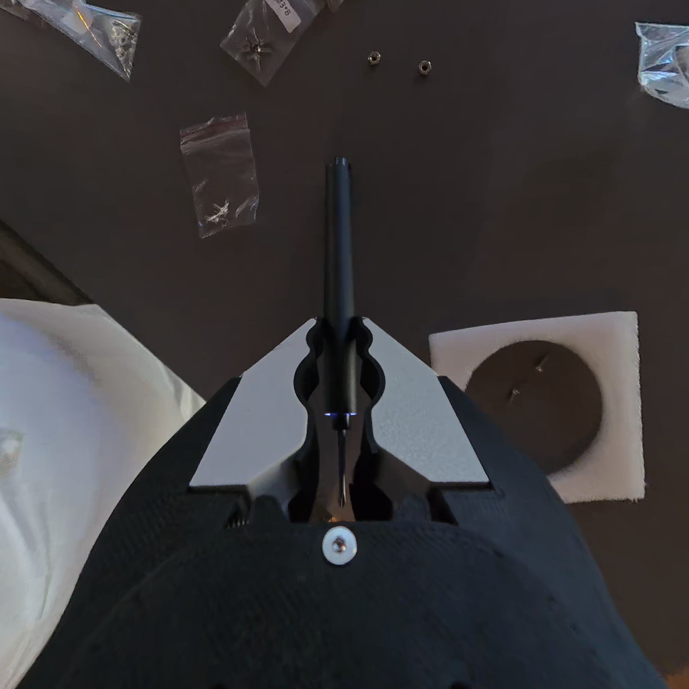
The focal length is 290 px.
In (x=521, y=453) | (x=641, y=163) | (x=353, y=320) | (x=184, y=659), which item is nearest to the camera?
(x=184, y=659)

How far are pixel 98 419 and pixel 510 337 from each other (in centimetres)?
31.3

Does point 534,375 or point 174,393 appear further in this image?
point 174,393

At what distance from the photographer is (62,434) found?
8.52 inches

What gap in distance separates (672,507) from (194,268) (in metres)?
0.36

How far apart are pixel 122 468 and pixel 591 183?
393mm

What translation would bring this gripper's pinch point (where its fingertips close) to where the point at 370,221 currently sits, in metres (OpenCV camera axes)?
(0.019, -0.068, 0.037)

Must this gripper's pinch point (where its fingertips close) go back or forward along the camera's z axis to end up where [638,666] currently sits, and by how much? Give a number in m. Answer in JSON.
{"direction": "back", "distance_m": 0.112}

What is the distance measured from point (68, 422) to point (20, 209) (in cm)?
16.2

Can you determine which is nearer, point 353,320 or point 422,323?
point 353,320

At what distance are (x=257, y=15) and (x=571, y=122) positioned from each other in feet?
0.68

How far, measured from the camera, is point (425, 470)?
0.07m

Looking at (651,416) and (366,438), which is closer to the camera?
(366,438)

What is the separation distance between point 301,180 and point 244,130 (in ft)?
0.16

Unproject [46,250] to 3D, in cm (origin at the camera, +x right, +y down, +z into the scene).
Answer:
(-22.1, -7.0, 21.5)

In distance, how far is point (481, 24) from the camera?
0.17 meters

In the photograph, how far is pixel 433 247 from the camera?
0.19 metres

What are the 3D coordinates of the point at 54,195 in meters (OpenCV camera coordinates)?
(-0.210, -0.108, 0.210)

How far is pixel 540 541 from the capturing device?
0.05 meters

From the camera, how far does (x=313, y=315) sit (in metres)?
0.20

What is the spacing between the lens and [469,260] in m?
0.19

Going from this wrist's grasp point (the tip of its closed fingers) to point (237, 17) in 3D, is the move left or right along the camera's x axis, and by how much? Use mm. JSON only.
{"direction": "left", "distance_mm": 67}

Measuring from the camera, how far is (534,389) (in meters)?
0.19

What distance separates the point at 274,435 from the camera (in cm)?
7.5

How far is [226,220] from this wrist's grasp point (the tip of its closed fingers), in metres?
0.12

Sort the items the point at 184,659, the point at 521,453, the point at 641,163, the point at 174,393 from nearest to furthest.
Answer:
the point at 184,659 < the point at 521,453 < the point at 641,163 < the point at 174,393

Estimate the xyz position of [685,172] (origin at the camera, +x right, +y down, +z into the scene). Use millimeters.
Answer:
(200, -101, 170)
